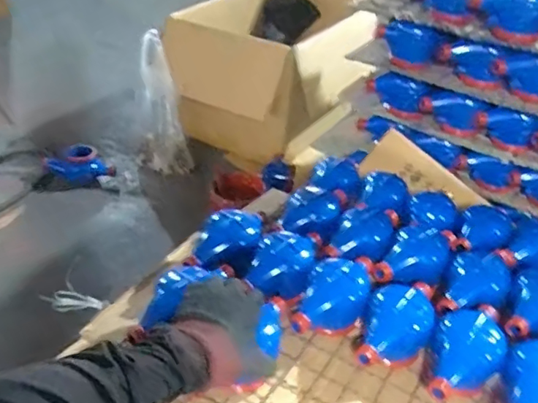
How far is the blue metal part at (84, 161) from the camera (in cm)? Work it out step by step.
Endpoints: (44, 159), (115, 172)
Real span ≈ 19.8 cm
Span in the image = √((115 − 44)² + (172 − 159)²) = 72 px
Focal length ≈ 540 px
Distance = focal length × real span ÷ span in the image = 540 × 19.8 ÷ 72 = 148.5 cm
